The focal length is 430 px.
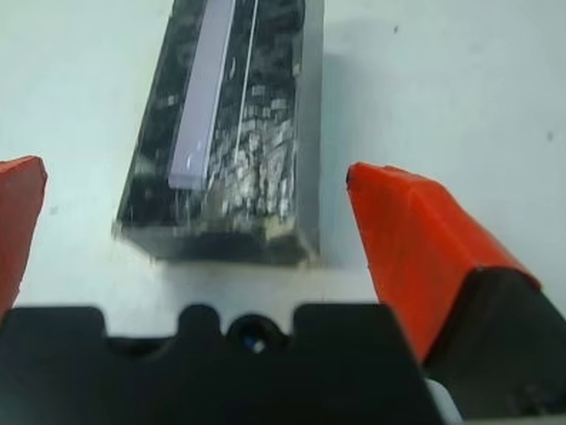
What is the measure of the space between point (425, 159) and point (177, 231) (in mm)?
94

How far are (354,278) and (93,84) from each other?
0.504 feet

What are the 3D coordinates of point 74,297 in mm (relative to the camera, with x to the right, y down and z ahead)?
(-75, 31, 145)

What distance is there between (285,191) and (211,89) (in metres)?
0.049

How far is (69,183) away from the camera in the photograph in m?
0.171

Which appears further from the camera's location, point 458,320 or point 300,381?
point 458,320

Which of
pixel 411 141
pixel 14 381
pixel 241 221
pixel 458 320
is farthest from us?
pixel 411 141

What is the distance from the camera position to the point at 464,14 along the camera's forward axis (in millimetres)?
200

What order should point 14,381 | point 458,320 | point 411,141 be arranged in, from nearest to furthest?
point 14,381, point 458,320, point 411,141

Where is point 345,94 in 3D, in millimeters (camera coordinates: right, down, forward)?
(25, -48, 182)

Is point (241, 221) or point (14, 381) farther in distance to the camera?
point (241, 221)

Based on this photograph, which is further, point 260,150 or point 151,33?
point 151,33

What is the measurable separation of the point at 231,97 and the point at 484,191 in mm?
89

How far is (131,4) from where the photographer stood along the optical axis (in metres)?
0.228

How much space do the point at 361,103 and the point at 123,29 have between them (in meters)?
0.133

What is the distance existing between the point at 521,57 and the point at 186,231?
149 mm

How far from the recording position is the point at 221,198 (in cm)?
12.3

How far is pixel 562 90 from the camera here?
0.175 metres

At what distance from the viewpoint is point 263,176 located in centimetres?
12.3

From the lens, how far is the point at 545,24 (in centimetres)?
19.2

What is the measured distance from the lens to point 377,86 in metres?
0.184

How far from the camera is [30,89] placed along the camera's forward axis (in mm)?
202

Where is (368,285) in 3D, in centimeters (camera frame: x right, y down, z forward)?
(2.6, 2.3, 14.2)
